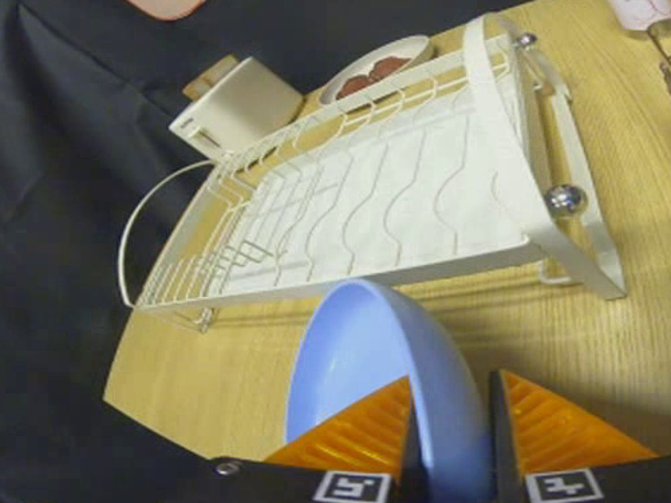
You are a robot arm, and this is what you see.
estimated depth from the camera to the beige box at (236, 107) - 25 inches
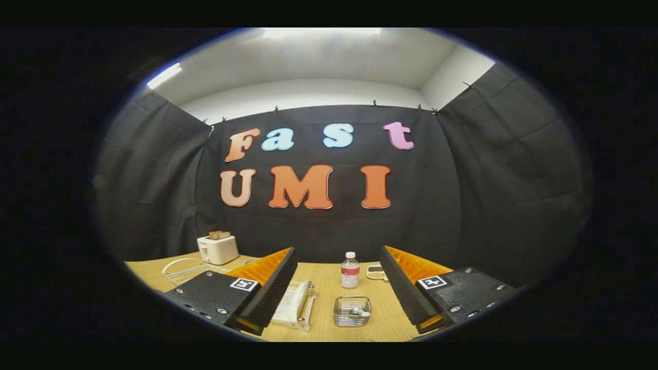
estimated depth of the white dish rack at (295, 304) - 14 inches
